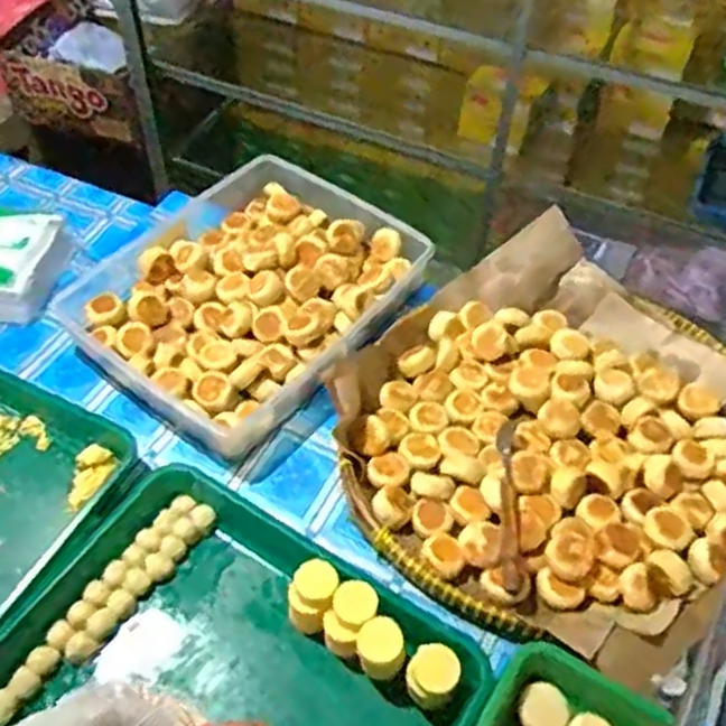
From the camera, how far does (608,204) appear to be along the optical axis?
1484 millimetres

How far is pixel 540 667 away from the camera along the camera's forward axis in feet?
1.92

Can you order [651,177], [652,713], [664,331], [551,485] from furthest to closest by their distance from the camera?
[651,177]
[664,331]
[551,485]
[652,713]

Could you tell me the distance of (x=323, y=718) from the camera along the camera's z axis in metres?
0.62

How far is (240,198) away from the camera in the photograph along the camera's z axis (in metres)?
0.96

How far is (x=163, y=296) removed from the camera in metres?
0.86

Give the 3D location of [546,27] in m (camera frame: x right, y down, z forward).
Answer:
(0.310, -0.567, 1.287)

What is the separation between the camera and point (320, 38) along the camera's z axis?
1.53 meters

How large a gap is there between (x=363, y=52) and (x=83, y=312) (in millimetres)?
955

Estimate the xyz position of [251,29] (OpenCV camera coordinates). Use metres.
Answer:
(-0.226, -0.676, 1.544)

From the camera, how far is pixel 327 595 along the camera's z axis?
63.1 cm

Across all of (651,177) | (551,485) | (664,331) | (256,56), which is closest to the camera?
(551,485)

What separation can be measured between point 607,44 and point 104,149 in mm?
990

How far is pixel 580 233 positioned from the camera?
1582 millimetres

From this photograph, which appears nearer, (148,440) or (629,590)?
(629,590)

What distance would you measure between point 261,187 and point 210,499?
1.412ft

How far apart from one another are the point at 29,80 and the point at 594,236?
116.3cm

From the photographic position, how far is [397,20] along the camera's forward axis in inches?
57.93

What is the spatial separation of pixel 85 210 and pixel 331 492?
0.59 m

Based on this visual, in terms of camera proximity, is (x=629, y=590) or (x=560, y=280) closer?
(x=629, y=590)

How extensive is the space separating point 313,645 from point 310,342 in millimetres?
317

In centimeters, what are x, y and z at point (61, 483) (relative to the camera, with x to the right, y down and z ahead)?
(-29.6, 11.8, 74.5)

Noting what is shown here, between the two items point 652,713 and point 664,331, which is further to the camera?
point 664,331
